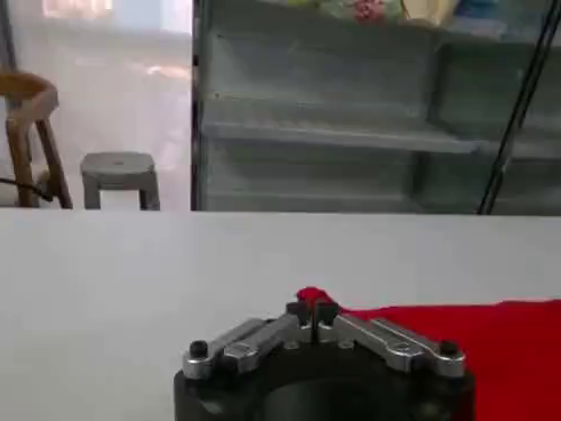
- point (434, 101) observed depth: 1.51 m
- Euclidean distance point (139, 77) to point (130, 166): 0.41 m
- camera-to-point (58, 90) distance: 1.52 m
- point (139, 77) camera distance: 1.54 m
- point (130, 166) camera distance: 1.38 m
